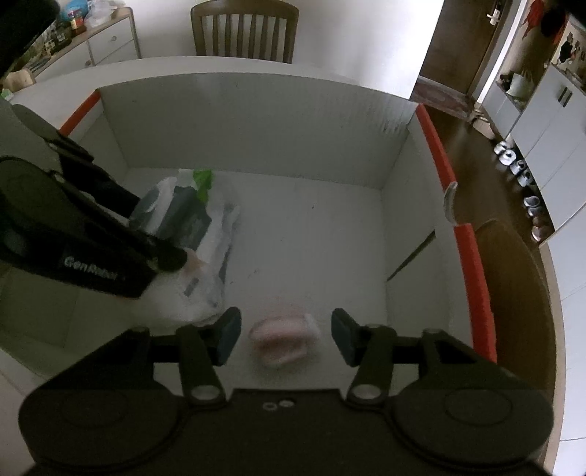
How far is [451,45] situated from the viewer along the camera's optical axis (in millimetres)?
1588

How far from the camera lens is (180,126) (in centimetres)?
20.6

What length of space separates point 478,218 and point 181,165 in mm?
1532

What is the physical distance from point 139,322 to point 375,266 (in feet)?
0.622

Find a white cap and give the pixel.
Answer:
(282, 338)

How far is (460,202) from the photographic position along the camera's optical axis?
127.9cm

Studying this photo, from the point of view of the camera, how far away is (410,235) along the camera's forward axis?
0.177 m

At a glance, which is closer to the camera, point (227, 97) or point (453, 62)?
point (227, 97)

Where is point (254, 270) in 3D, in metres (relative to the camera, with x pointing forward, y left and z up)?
(0.206, 0.025, -0.015)

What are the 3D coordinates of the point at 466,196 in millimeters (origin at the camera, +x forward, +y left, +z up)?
(1309, -1032, 315)

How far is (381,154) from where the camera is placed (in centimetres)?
21.6

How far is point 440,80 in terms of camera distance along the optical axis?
6.394ft

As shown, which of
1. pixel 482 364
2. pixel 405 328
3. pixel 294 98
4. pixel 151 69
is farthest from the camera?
pixel 151 69

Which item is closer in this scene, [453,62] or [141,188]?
[141,188]

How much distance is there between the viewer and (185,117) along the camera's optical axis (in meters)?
0.197

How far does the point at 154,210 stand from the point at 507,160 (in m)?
2.301

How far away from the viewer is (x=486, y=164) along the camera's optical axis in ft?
4.934

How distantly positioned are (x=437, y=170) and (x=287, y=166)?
0.138m
